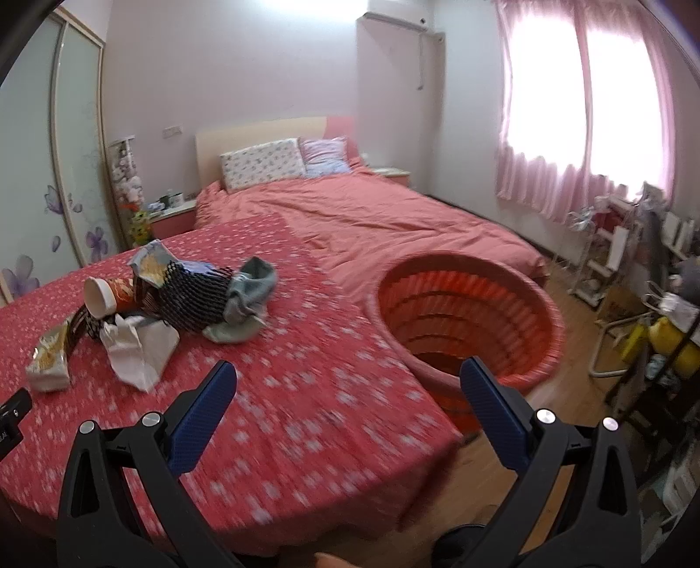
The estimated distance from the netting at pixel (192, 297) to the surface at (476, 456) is 3.1 feet.
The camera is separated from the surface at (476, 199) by 8.4 feet.
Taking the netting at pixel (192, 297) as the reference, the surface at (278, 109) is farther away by 5.6 feet.
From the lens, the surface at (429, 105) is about 8.3 feet away.
